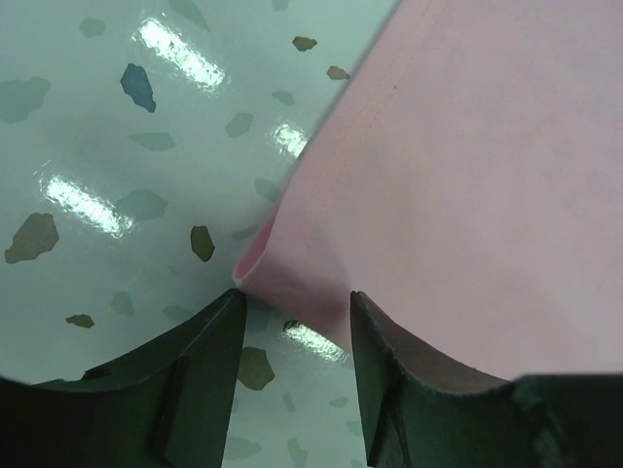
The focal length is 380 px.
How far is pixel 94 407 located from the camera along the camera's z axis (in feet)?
0.15

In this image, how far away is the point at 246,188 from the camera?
0.472ft

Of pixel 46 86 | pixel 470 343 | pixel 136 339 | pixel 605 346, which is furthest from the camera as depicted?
pixel 605 346

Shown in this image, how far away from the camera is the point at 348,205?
0.510 feet

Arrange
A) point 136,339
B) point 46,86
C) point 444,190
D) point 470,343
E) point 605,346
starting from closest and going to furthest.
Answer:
point 46,86, point 136,339, point 444,190, point 470,343, point 605,346

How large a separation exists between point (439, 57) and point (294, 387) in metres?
0.15

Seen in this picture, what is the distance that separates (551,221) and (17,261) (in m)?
0.23

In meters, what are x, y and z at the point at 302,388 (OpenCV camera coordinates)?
(-0.007, 0.066, 0.166)

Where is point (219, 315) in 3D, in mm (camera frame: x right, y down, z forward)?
(-29, 23, 113)

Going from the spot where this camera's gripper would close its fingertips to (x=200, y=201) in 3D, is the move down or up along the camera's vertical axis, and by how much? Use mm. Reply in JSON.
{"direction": "up", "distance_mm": 38}

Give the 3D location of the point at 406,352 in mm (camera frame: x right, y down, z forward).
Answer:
(20, 26, 87)

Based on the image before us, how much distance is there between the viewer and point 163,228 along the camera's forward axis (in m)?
0.14

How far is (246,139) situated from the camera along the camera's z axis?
0.14 meters

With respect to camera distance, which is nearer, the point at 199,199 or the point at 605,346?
the point at 199,199

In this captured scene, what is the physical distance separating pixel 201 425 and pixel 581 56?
214 millimetres

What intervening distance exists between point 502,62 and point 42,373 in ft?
0.72

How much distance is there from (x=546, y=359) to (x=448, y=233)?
9.9 centimetres

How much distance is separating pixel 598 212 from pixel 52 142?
0.795 feet

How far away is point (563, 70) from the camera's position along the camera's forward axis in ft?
0.56

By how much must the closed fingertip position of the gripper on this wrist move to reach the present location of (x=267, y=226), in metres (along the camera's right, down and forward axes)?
(-0.012, -0.028, 0.000)

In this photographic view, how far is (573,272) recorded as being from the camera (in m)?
0.20

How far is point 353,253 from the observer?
0.16 meters

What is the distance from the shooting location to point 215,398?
10.4 cm

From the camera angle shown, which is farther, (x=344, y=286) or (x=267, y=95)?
(x=344, y=286)

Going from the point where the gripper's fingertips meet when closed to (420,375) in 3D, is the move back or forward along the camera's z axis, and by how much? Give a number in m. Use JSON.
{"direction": "back", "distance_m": 0.078}

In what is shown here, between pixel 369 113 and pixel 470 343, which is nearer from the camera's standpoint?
pixel 369 113

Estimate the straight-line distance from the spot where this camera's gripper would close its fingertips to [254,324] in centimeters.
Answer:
2.2
